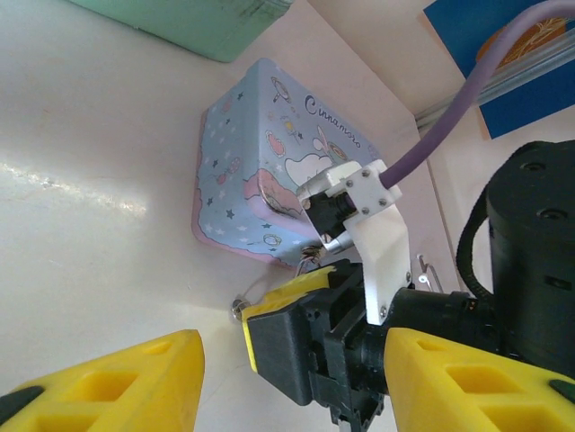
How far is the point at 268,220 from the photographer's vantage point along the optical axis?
222 millimetres

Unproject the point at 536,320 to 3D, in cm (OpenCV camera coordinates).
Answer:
(7.9, 3.3, 11.1)

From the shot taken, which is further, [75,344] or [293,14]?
[293,14]

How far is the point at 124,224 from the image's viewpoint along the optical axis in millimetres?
216

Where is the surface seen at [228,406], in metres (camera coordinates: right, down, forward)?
(-0.038, 0.123, 0.226)

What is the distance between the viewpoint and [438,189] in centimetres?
82.3

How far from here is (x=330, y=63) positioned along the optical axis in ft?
1.834

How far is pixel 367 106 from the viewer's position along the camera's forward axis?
62.1 centimetres

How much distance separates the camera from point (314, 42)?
0.541 m

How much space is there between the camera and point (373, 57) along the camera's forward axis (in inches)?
28.66

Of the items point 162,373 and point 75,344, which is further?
point 75,344

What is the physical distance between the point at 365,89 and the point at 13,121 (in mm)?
565

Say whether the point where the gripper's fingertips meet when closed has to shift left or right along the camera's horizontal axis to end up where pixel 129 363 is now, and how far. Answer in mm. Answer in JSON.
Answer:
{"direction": "left", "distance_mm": 35}

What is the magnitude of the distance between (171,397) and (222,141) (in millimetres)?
207

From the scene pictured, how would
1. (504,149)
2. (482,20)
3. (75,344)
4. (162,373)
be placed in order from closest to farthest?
(162,373) < (75,344) < (482,20) < (504,149)

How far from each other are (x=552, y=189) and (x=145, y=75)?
268mm

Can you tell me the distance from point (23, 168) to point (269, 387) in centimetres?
20.8

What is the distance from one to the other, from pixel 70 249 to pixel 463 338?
7.79 inches

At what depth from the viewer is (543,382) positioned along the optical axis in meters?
0.063

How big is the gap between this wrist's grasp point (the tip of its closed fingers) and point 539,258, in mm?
74

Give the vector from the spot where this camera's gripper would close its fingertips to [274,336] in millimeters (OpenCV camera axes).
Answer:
(-9, 30, 96)

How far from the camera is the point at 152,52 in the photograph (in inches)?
11.06

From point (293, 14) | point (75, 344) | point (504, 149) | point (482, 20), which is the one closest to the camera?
point (75, 344)

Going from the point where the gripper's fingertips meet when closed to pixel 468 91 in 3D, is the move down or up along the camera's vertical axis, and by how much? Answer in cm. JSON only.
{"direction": "up", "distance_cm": 8.3}

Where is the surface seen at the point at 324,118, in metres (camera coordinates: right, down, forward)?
(0.031, -0.082, 0.300)

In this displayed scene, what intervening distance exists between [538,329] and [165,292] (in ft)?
0.628
